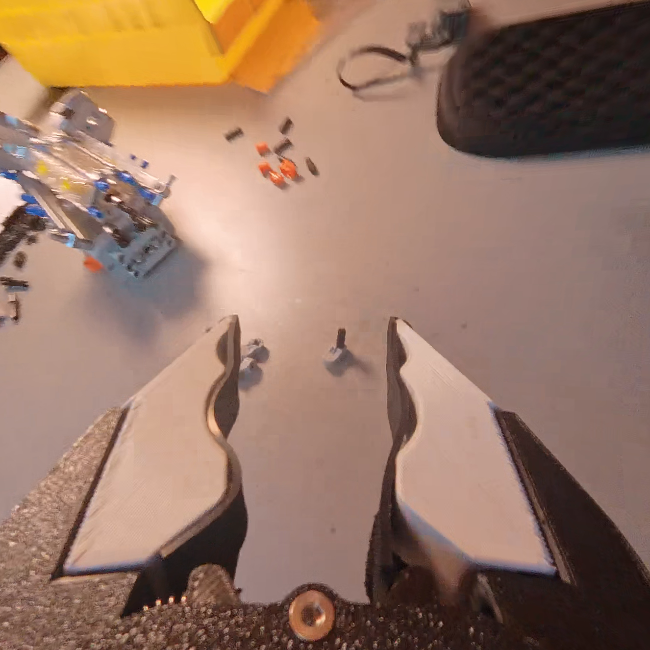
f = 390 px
- Please determine whether the spot at pixel [196, 115] is closer to the camera than the spot at pixel [61, 342].
A) No
B) Yes
- A
- Range to the spot at pixel [401, 137]?
A) 0.54 m
B) 0.95 m
C) 0.31 m
D) 0.17 m
- C
- What's the distance to the spot at pixel [80, 367] from the camera position?
A) 0.26 m
B) 0.49 m
- A
- Determine whether the spot at pixel [457, 607] is positioned farther from the camera than the spot at pixel [260, 229].
A) No
B) Yes
- A
- quick q: the spot at pixel [436, 522] under 0.03 m from the cam?
A) Yes
B) No
- B
- Length of the straight line joining the spot at pixel [196, 115] and the spot at pixel [401, 137]?
A) 0.13 m
B) 0.32 m
C) 0.50 m
D) 0.20 m
- D
